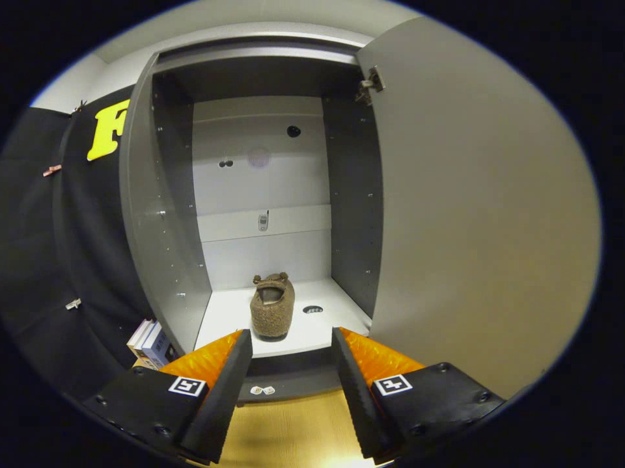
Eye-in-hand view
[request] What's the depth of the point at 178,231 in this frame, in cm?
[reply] 33.4 centimeters
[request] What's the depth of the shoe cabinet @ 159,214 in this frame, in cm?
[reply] 26.2 centimeters
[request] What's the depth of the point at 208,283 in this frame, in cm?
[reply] 48.9 centimeters
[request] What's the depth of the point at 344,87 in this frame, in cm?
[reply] 35.2 centimeters
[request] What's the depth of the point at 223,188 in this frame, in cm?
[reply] 47.6 centimeters
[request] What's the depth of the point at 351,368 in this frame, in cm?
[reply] 8.7 centimeters
